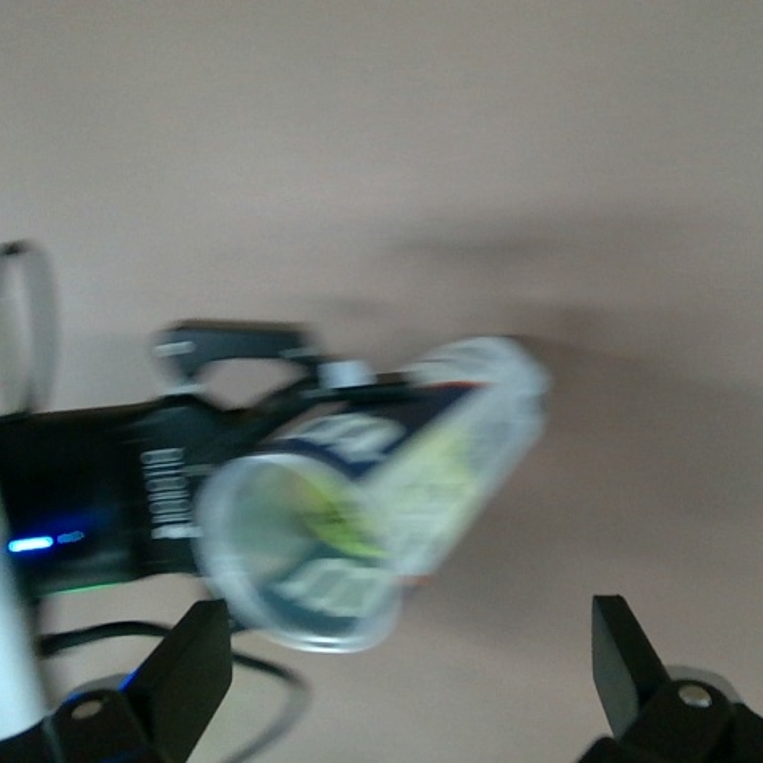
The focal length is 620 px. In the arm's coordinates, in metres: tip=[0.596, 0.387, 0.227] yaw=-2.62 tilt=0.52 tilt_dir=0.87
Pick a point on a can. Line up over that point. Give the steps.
Can: pixel (323, 523)
Going straight down, the gripper lands at: (608, 393)
Offset right in the picture: about -0.058 m
Offset up in the picture: about -0.006 m
Picture right, in the arm's axes = (cos(yaw), sin(yaw)) = (cos(-2.62), sin(-2.62)) = (-0.867, -0.498)
Picture up, in the arm's axes = (-sin(yaw), cos(yaw)) = (0.498, -0.867)
Move = offset right * picture right + offset up * picture up = -0.058 * (-0.867, -0.498) + (-0.006) * (0.498, -0.867) = (0.047, 0.034) m
Target = tip + move = (0.596, 0.387) + (0.047, 0.034) = (0.643, 0.421) m
Length of the move = sqrt(0.047^2 + 0.034^2) = 0.058 m
Already lined up (within 0.02 m)? 0.058 >= 0.02, so no
